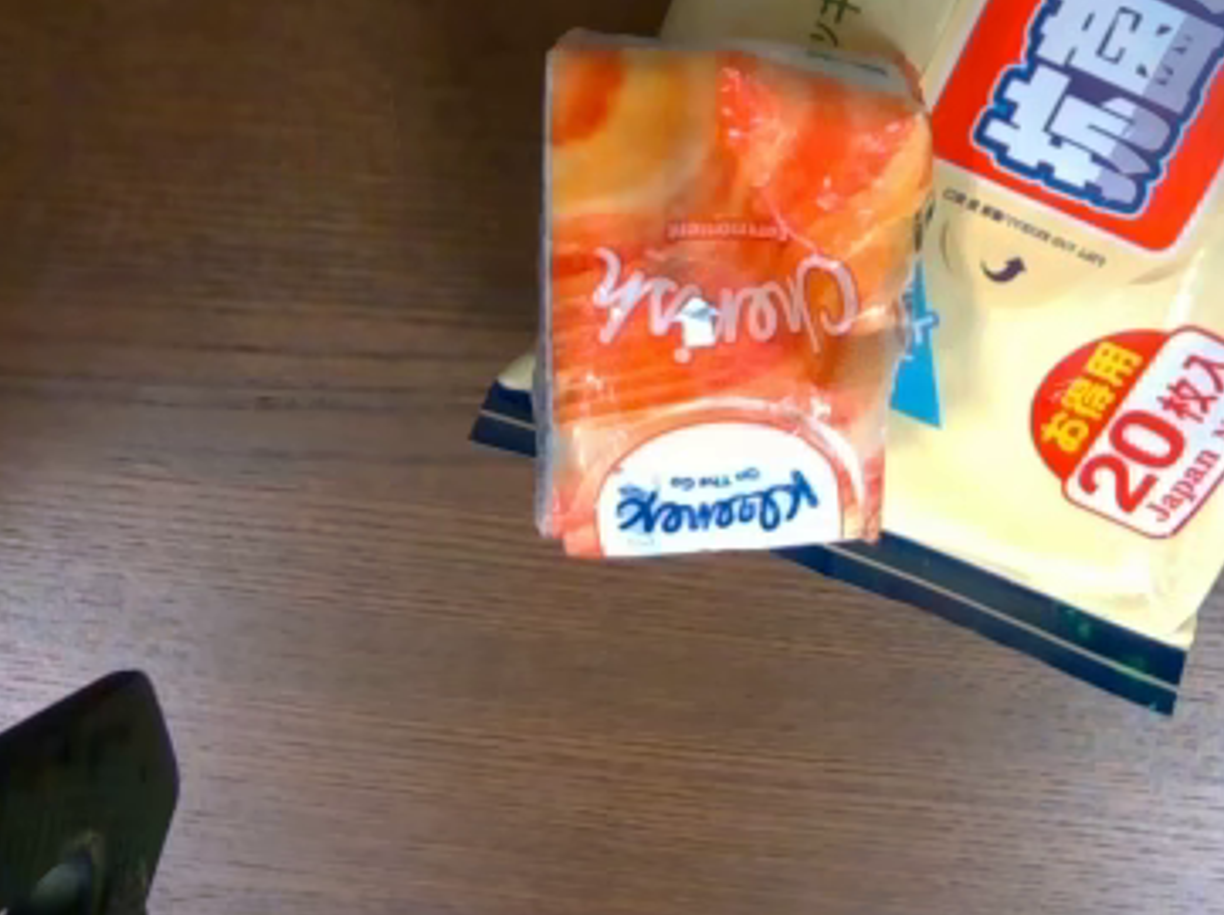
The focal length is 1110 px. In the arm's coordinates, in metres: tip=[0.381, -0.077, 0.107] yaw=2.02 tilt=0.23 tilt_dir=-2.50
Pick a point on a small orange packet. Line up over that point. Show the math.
Small orange packet: at (740, 154)
Going straight down, the gripper lands at: (733, 469)
Gap right in the picture: about 0.001 m
Gap up in the picture: about 0.045 m
Picture right, in the arm's axes = (cos(yaw), sin(yaw)) = (cos(2.02), sin(2.02)) = (-0.434, 0.901)
Picture up, in the arm's axes = (-sin(yaw), cos(yaw)) = (-0.901, -0.434)
Move = gap right * picture right + gap up * picture up = 0.001 * (-0.434, 0.901) + 0.045 * (-0.901, -0.434) = (-0.041, -0.019) m
New position = tip + move = (0.381, -0.077) + (-0.041, -0.019) = (0.340, -0.096) m
Length of the move = sqrt((-0.041)^2 + (-0.019)^2) = 0.045 m
Lined up before moving (within 0.02 m)? 0.045 >= 0.02, so no
